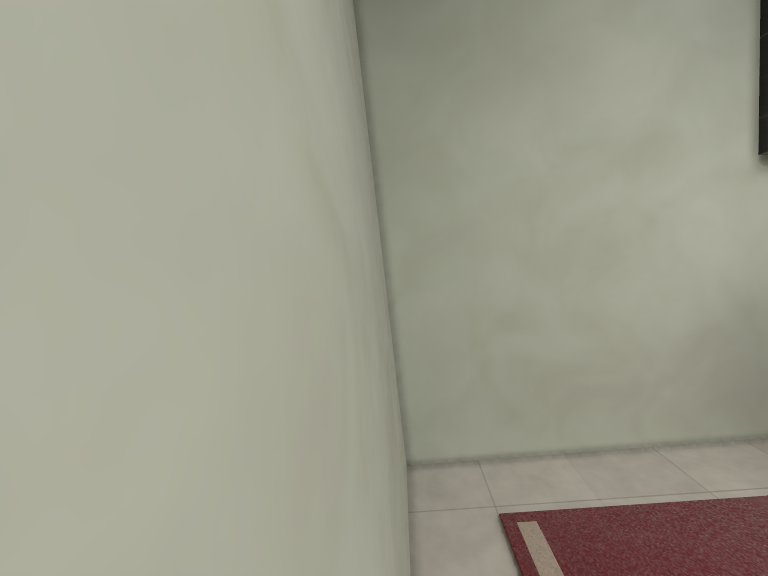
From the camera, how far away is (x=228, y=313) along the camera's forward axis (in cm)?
14.0

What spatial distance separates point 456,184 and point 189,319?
1.42 metres

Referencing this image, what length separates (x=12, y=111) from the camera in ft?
0.22

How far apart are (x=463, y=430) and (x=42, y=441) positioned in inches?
65.29

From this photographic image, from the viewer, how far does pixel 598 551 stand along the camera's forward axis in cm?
102.3

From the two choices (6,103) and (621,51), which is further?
(621,51)

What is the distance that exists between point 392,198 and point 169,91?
1.34 metres

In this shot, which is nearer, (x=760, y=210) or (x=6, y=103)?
(x=6, y=103)

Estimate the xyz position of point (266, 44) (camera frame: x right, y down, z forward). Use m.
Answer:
(-0.082, -0.171, 0.226)

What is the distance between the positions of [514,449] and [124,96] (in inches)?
70.48

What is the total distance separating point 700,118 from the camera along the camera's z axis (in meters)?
1.32

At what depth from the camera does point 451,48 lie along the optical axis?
133.7cm

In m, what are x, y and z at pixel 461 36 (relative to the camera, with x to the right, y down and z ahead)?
(0.319, -1.036, 1.330)

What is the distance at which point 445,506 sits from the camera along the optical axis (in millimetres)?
1291

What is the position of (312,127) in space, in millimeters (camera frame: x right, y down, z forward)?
(-75, -169, 340)

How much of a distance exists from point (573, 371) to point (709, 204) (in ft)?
2.95

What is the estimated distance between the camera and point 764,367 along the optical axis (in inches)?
56.29

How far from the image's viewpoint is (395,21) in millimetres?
1335

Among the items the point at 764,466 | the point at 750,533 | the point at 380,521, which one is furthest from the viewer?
the point at 764,466

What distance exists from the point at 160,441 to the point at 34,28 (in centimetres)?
10.7

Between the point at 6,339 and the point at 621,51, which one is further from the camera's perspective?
the point at 621,51

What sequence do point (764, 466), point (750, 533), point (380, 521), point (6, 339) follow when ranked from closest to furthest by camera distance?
point (6, 339) → point (380, 521) → point (750, 533) → point (764, 466)

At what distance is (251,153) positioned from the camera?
181 mm
